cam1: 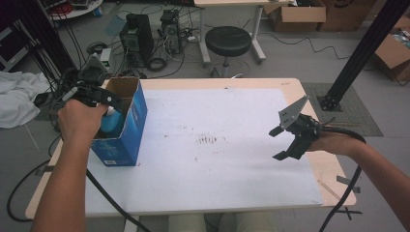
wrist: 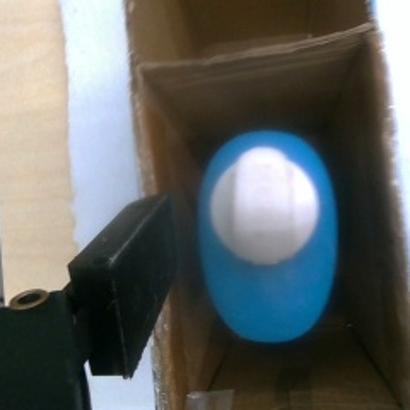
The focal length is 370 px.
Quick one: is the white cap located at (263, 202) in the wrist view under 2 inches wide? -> yes
